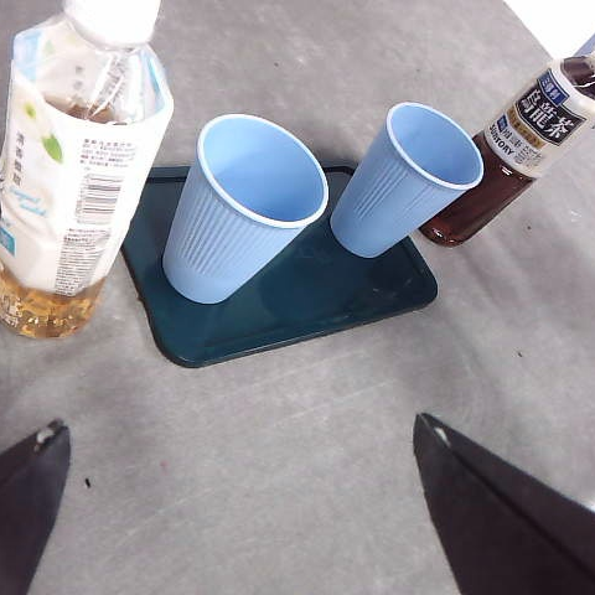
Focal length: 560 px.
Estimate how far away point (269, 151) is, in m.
0.359
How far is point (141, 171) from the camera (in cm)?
23.9
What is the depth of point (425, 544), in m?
0.369
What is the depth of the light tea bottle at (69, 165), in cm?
23.3
